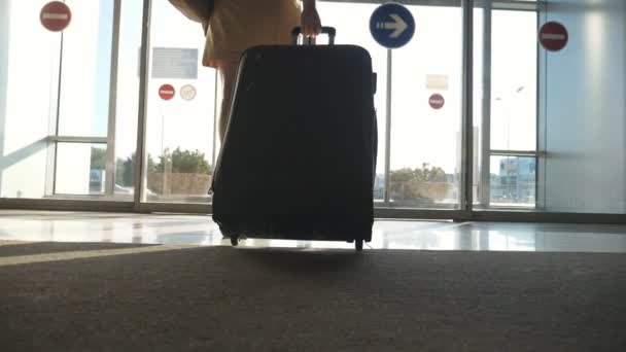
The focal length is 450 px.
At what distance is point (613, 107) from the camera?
132 inches

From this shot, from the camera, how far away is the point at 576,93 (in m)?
3.68

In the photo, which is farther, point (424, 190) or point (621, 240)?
point (424, 190)

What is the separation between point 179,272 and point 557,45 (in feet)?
12.3

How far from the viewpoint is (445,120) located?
3932 mm

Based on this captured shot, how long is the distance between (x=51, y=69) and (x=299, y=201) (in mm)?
3694

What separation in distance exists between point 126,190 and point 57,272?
2965 mm

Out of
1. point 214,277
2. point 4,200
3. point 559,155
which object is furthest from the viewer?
point 559,155

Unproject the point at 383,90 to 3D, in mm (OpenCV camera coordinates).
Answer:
(654, -797, 4188)

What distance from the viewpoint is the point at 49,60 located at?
387 cm

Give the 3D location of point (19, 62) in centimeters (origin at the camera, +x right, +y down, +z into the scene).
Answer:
(-242, -94, 372)

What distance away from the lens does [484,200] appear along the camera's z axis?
138 inches

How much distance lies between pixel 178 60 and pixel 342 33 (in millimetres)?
1403

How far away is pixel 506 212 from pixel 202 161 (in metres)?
2.51

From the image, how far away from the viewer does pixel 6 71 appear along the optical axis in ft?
12.1

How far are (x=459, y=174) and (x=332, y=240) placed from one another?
92.1 inches

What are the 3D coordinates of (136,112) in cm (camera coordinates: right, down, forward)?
(-140, -50, 359)

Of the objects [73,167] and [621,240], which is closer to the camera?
[621,240]

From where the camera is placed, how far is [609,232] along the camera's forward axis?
2350 mm

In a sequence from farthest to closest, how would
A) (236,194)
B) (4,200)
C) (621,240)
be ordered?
(4,200), (621,240), (236,194)

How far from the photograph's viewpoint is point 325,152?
1.16 m

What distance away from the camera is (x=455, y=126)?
12.3ft

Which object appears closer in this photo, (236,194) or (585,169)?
(236,194)
